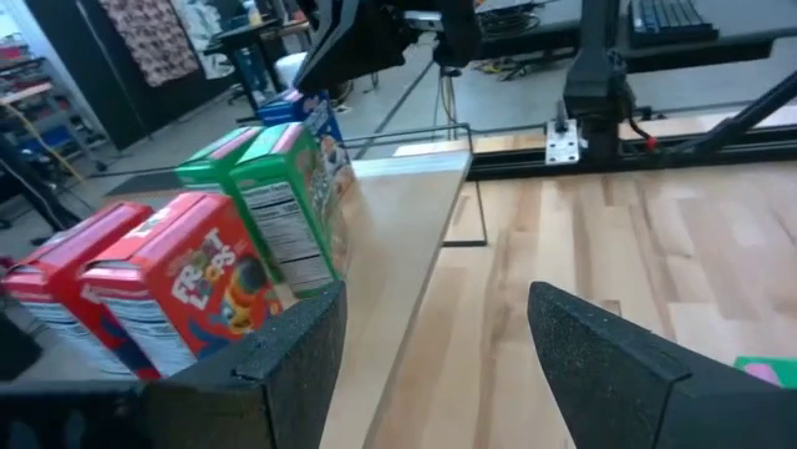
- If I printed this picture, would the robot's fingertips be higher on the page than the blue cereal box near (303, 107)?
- no
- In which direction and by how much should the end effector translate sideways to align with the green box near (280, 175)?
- 3.8 in to the left
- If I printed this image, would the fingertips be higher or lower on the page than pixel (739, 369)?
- higher
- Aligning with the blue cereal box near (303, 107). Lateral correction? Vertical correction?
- 4.3 in to the left / 1.2 in up
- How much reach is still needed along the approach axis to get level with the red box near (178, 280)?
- about 3.3 in
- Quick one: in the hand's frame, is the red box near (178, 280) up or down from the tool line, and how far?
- 1.5 in down
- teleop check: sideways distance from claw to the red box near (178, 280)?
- 4.8 in to the left
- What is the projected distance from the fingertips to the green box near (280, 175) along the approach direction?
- about 7.2 in
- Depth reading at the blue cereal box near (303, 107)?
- about 15.9 in
